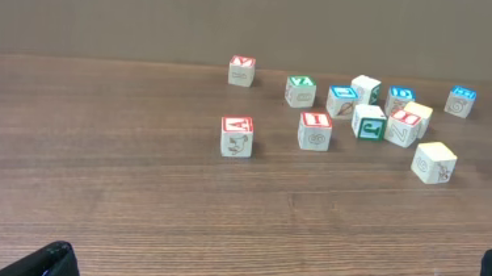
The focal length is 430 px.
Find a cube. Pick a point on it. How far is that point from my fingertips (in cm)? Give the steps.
Where the fingertips would meet: at (285, 264), depth ≈ 9.5 cm
Cube: at (434, 159), depth ≈ 41.9 cm
Forward = object depth − fingertip depth = 41.9 − 9.5 = 32.4 cm
Right of the fingertips ≈ 14.4 cm
Down from the fingertips ≈ 1.2 cm
Straight-line distance = √(forward² + right² + down²) = √(32.4² + 14.4² + 1.2²) = 35.5 cm
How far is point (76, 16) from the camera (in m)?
0.562
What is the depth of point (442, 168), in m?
0.426
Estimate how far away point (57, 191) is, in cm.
35.4
